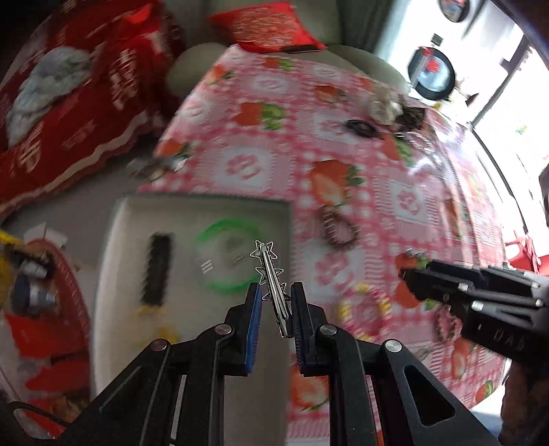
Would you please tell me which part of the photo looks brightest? The upper right
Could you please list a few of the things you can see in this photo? Gripper, hair clip, tray, bracelets, patterned tablecloth, cushion
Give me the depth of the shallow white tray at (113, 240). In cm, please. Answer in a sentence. The shallow white tray at (113, 240) appears at a camera distance of 19.4cm.
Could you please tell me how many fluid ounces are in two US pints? 32 fluid ounces
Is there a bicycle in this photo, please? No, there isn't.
